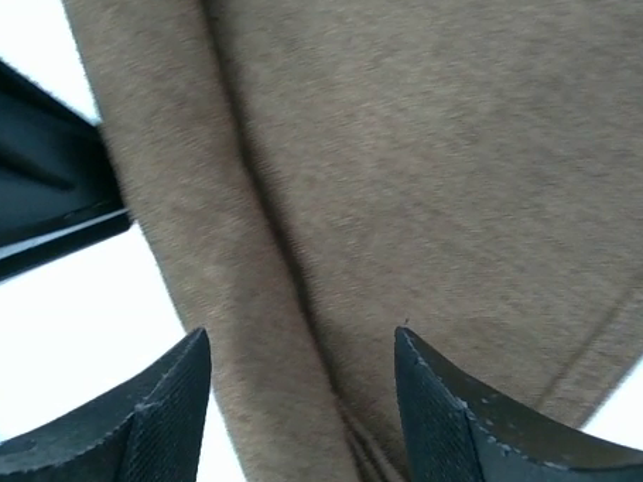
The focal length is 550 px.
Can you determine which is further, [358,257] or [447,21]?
[358,257]

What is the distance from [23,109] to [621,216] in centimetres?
16.4

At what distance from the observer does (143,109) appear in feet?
0.59

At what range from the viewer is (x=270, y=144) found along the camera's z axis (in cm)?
17.9

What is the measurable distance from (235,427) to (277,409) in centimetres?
1.6

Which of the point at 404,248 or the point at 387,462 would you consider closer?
the point at 404,248

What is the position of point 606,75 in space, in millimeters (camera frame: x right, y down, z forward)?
(69, -40, 135)

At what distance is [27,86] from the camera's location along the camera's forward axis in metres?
0.16

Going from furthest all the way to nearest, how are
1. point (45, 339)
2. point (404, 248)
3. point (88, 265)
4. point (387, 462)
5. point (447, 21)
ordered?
1. point (45, 339)
2. point (88, 265)
3. point (387, 462)
4. point (404, 248)
5. point (447, 21)

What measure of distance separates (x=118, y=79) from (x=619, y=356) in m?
0.17

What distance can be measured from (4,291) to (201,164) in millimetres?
151

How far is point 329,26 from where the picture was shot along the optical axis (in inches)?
6.31

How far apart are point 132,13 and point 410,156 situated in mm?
101

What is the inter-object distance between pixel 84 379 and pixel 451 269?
0.19m

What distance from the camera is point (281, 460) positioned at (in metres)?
0.18

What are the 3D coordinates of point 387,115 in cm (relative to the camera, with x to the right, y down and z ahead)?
(1.9, -3.6, 16.1)

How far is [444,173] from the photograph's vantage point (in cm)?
15.8

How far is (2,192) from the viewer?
0.14 m

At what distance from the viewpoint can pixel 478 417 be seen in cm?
8.7

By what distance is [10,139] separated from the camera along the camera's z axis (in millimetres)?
146

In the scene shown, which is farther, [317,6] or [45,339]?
[45,339]

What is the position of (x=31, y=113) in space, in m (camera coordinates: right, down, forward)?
(-0.083, -0.036, 0.156)

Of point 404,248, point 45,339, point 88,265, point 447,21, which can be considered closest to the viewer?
point 447,21
